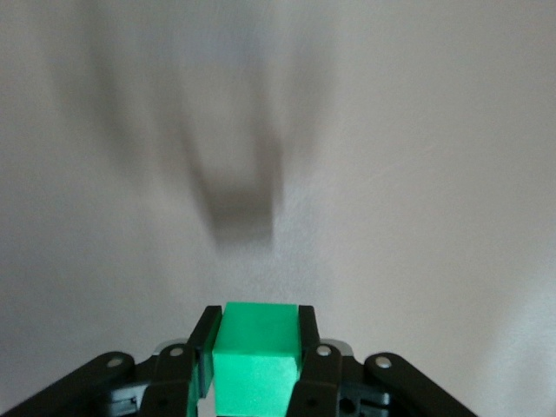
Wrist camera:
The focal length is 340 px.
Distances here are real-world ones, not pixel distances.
[request] Checking: how far is the point at x=134, y=284 from the point at x=495, y=97?
[reply] 24.5 cm
[request] Between the point at x=349, y=311 and the point at x=259, y=347, which is at greater depth?
[reply] the point at x=349, y=311
[request] Does the point at x=495, y=97 or the point at x=134, y=284 sit farther from the camera?
[reply] the point at x=134, y=284
